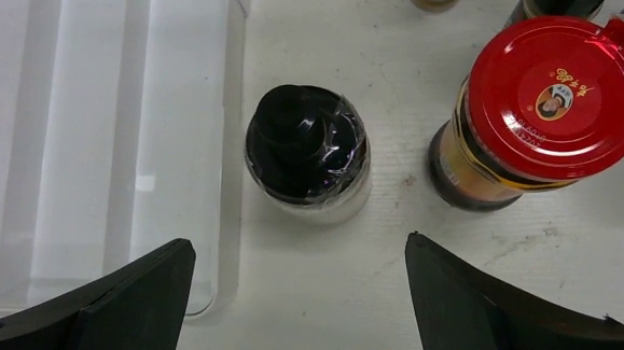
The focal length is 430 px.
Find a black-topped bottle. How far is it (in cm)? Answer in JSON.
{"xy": [306, 140], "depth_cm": 16.8}
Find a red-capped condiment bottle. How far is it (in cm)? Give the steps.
Pixel: (551, 110)
Endpoints: (538, 17), (538, 190)
Size in the image = 190 - 17 = 173 px
Actual size ≈ 6.8 cm
Depth = focal length × actual size / size in the image = 430 × 6.8 / 173 = 16.9 cm
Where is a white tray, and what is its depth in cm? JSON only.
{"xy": [106, 51], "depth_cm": 33.8}
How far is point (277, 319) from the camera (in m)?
0.292
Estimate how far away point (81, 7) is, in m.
0.347
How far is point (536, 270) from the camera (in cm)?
27.6
